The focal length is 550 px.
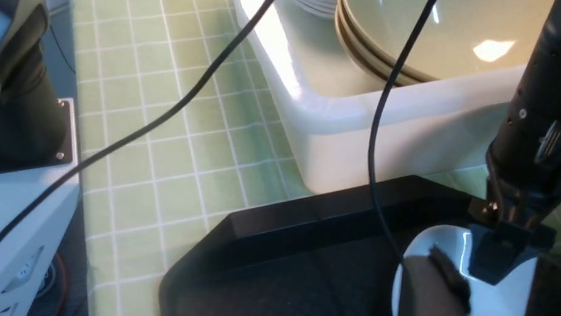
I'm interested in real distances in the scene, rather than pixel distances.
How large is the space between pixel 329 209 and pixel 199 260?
0.112m

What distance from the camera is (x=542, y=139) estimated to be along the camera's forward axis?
307mm

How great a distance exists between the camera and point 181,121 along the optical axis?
55.2cm

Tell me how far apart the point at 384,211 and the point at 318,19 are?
0.282m

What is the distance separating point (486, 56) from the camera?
0.527 meters

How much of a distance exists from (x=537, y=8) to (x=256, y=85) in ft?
0.921

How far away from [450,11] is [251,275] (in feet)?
1.064

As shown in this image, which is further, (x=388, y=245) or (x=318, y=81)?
(x=318, y=81)

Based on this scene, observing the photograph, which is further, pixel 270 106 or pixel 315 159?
pixel 270 106

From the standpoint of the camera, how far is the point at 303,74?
40.9 cm

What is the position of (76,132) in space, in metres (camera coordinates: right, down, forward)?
(-0.204, -0.025, 0.551)

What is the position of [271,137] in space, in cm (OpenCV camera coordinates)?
(-0.8, -2.0, 54.6)

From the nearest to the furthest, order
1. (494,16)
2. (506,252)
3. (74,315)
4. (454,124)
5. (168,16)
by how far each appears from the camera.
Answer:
(506,252), (454,124), (494,16), (168,16), (74,315)

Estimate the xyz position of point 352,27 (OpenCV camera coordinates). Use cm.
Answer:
(6.3, -11.4, 48.3)

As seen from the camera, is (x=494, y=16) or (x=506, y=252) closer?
(x=506, y=252)

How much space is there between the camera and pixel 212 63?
1.939ft

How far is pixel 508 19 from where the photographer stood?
533mm

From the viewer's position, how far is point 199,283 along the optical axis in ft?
1.461

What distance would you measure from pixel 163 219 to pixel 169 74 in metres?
0.177

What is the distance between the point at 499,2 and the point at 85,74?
1.397 feet

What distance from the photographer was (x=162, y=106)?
0.563 m

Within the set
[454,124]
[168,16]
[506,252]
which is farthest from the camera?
[168,16]

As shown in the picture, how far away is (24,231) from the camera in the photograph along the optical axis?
514 millimetres
